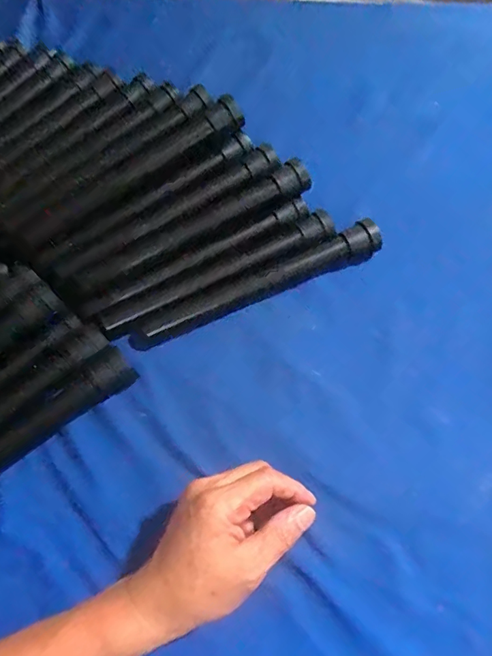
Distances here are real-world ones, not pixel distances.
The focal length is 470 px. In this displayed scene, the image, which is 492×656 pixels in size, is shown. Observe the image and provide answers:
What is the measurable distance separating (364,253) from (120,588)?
13.96 inches

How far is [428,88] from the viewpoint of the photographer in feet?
1.862

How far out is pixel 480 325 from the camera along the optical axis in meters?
0.426

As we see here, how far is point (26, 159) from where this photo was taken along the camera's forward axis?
498 millimetres

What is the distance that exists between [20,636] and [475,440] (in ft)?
1.157

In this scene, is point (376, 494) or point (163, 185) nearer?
point (376, 494)

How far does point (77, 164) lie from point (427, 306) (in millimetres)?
371

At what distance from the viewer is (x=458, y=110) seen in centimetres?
55.0

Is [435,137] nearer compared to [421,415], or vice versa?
[421,415]

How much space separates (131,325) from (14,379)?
113 millimetres

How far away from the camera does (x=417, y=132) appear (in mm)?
538

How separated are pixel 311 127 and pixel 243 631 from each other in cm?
47.3

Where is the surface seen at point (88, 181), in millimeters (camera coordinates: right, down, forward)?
(-154, -144, 464)

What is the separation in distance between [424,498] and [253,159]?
1.143 ft

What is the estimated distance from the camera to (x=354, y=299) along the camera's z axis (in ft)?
1.478

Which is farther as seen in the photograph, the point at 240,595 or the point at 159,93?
the point at 159,93

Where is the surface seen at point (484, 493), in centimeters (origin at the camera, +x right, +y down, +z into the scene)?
(17.9, 12.5, 35.7)

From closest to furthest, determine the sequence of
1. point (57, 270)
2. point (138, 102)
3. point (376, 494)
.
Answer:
point (376, 494), point (57, 270), point (138, 102)

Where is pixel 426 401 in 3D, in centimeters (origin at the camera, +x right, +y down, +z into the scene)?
(15.0, 6.1, 39.5)

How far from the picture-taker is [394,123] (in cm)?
54.1

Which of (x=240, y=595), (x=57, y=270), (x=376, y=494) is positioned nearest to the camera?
(x=240, y=595)

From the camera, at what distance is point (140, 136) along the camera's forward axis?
0.477 metres

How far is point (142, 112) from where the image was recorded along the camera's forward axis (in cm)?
48.8
